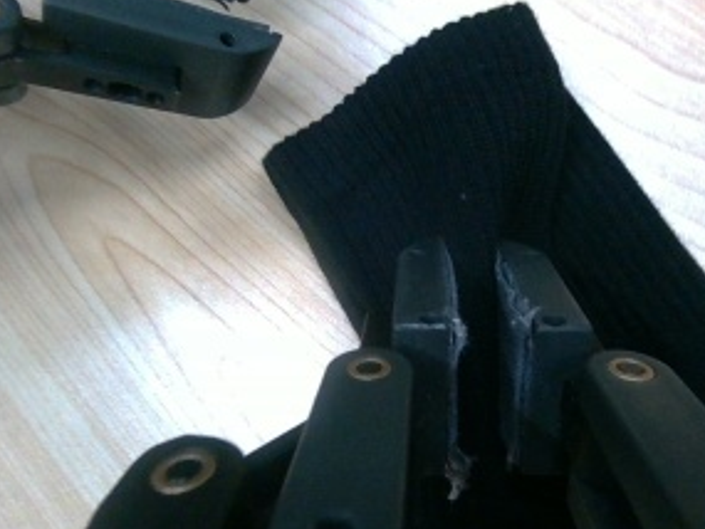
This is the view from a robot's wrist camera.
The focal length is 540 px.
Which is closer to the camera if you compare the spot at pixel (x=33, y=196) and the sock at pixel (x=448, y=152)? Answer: The sock at pixel (x=448, y=152)
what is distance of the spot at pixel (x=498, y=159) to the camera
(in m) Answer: 0.103 meters
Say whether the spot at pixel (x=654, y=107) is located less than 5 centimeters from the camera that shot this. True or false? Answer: False
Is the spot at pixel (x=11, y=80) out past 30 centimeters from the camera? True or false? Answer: False
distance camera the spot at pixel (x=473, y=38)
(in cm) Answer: 11.4 centimeters
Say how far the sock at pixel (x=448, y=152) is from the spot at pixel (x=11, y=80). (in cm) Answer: 8.9 centimeters
